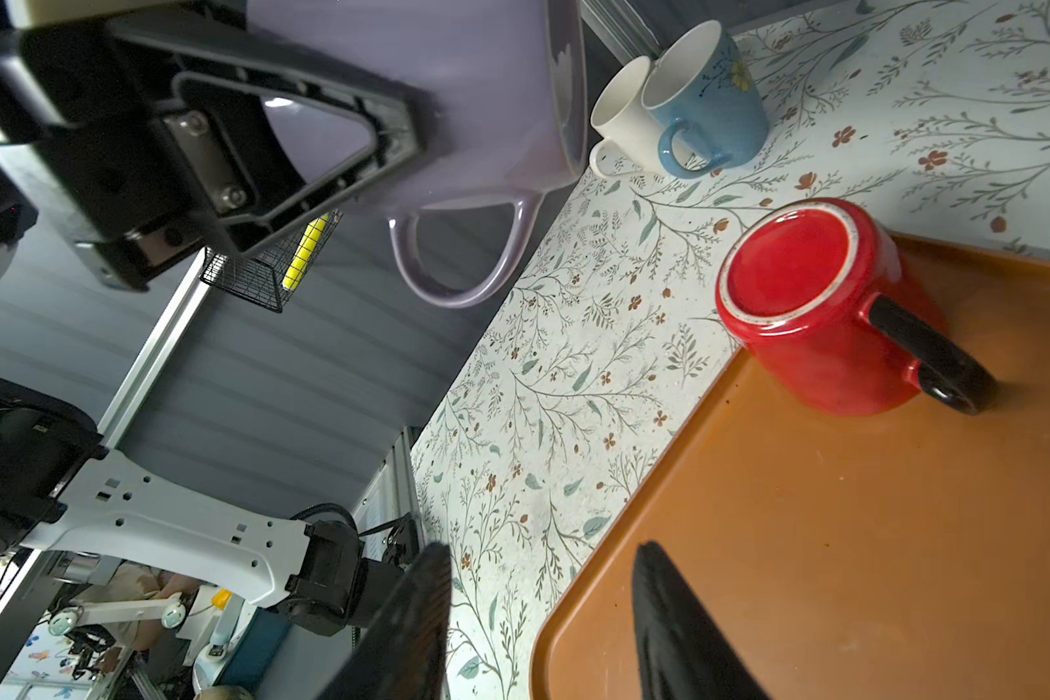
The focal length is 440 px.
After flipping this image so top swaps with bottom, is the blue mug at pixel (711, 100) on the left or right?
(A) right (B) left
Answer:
(A)
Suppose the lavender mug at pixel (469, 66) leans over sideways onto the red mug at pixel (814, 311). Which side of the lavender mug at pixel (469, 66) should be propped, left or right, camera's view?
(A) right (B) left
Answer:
(A)
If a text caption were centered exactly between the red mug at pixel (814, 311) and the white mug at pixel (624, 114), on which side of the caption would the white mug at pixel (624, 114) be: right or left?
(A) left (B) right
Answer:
(A)
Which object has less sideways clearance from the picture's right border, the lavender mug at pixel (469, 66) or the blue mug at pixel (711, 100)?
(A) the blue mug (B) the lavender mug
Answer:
(A)
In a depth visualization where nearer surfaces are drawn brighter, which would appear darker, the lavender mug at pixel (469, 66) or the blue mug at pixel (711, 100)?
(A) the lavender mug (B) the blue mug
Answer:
(B)
